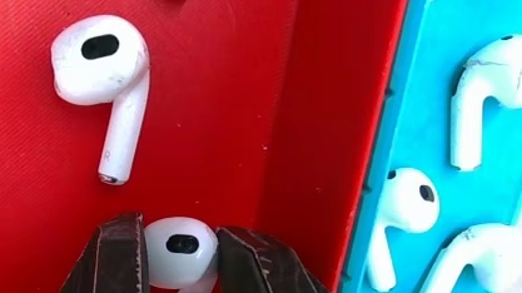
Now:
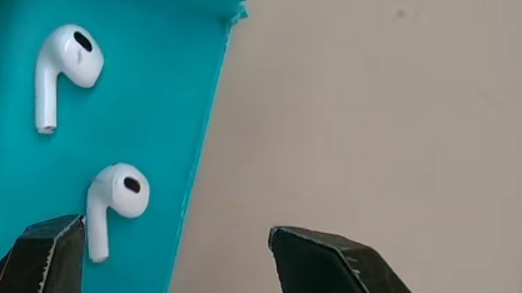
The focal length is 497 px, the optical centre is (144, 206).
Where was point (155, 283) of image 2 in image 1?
[515, 189]
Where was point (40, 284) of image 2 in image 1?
on the gripper
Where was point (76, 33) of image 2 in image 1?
out of view
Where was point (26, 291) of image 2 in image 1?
on the gripper
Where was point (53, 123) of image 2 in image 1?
out of view
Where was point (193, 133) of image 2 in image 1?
out of view
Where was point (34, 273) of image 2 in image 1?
on the gripper
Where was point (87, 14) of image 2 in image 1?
out of view
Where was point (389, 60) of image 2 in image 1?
out of view
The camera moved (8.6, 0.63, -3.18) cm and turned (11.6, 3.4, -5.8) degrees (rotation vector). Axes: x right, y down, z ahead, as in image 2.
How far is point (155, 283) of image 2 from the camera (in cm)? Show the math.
In image 1: (515, 189)
Lens distortion: small
Corrected for the turn = (515, 189) rotated by (-11.6, -3.4, 5.8) degrees = (473, 325)
Disparity in x = 473 - 155 = 318 px
Pixels from centre = 473 - 144 = 329 px
Depth = (focal length * move right - pixels from centre * move ahead) / disparity = (497 * 8.6 - 329 * (-3.18)) / 318 = (4274.2 - (-1046.22)) / 318 = 5320.42 / 318 = 16.7 cm
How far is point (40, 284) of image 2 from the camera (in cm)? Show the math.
In image 1: it moves with the camera, so can't triangulate
Depth ~ 7.0 cm
